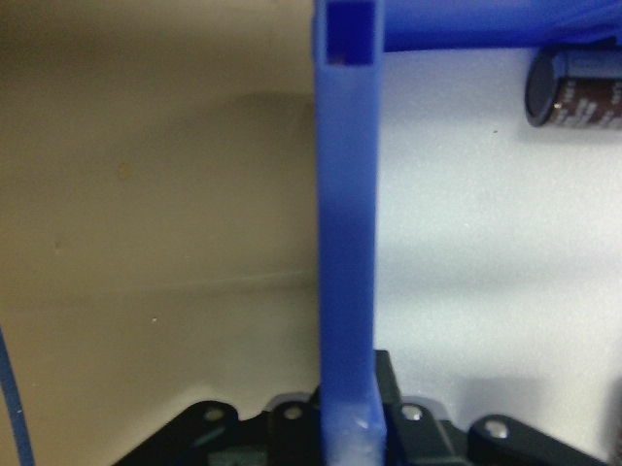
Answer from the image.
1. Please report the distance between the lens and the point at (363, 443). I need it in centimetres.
10.4 centimetres
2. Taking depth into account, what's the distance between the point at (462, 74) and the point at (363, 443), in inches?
6.0 inches
